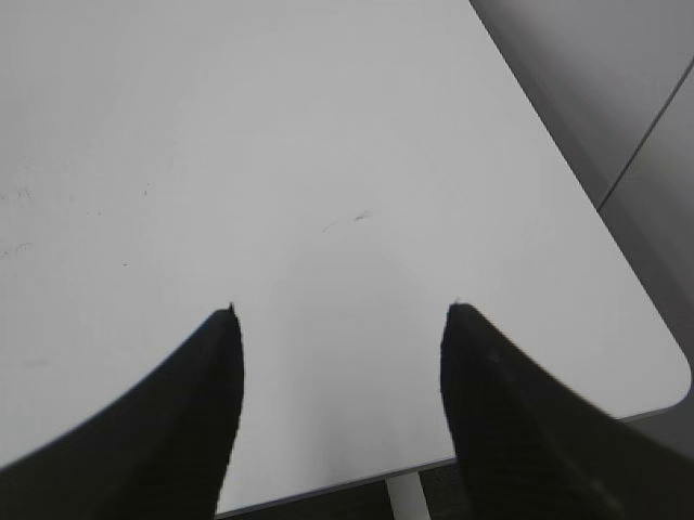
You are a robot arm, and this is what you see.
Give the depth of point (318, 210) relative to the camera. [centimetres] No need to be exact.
39 centimetres
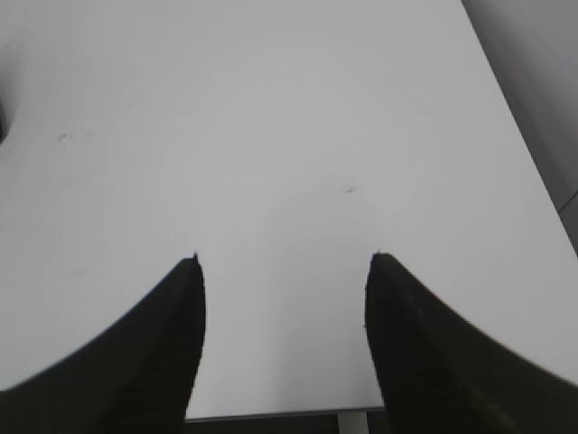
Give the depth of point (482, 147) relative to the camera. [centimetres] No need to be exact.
40 centimetres
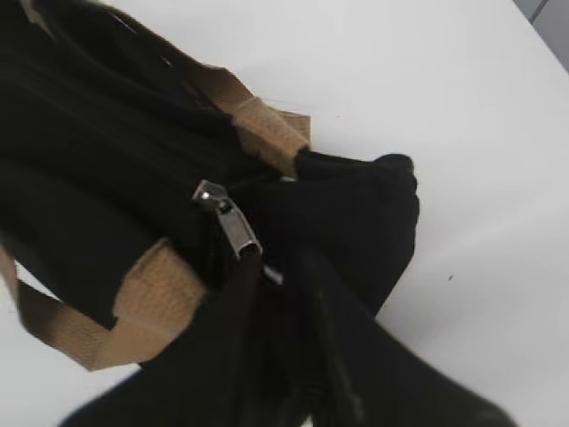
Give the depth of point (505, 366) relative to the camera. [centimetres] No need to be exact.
27 centimetres
